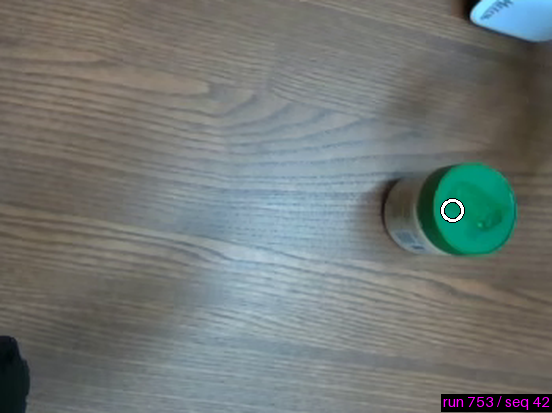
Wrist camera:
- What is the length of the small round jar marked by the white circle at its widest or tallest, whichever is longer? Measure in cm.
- Approx. 10.3 cm.
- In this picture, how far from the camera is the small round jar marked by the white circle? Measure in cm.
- Approx. 35.2 cm.
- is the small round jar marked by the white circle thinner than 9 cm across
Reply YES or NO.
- YES.
